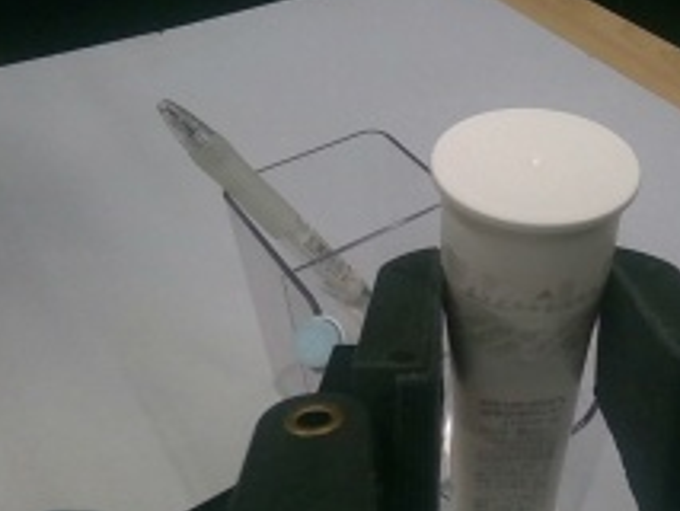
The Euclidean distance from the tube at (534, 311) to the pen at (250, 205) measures 15.8 centimetres.
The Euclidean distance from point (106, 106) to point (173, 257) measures 15.5 centimetres.
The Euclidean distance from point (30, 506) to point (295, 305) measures 14.0 centimetres.
